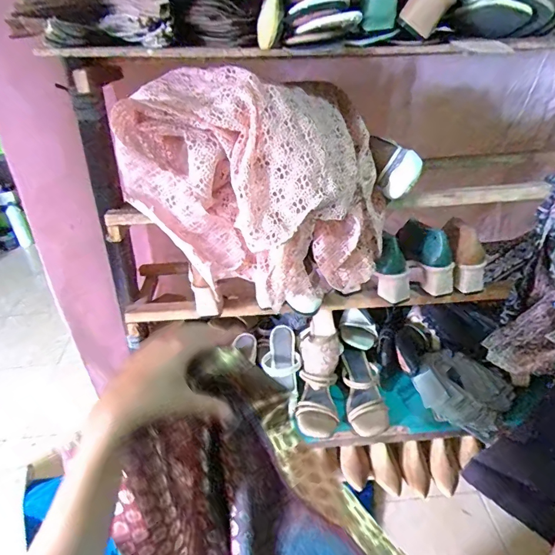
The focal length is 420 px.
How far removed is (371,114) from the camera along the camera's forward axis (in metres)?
1.05

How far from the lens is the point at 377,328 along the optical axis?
37.97 inches

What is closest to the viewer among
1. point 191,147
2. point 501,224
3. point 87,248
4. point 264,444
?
point 264,444

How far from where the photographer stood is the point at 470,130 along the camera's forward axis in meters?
1.14

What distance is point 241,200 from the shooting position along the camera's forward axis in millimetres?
578

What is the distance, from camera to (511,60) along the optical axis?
1024 millimetres

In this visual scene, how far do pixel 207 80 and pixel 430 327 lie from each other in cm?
70.6

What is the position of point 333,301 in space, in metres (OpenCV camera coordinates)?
(0.113, 0.049, 0.839)

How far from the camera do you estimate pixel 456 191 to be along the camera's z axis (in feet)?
2.36

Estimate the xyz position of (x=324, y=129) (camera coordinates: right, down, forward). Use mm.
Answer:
(70, -221, 621)

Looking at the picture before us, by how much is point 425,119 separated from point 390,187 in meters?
0.55

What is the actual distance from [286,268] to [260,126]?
208 millimetres

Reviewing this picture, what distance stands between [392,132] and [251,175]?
2.191 ft

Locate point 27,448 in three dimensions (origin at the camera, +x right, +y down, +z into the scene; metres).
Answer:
(-0.909, 0.621, 1.514)

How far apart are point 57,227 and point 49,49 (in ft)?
0.93

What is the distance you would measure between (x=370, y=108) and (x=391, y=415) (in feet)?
2.40

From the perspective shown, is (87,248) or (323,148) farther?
(87,248)

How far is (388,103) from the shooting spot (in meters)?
1.04

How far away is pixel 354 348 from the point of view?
93.7cm

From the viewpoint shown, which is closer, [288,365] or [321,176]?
[321,176]

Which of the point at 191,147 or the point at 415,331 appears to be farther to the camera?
the point at 415,331

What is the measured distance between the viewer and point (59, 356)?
6.081 ft

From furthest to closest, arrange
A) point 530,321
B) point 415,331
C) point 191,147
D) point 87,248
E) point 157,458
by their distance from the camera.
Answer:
point 415,331 → point 87,248 → point 530,321 → point 191,147 → point 157,458
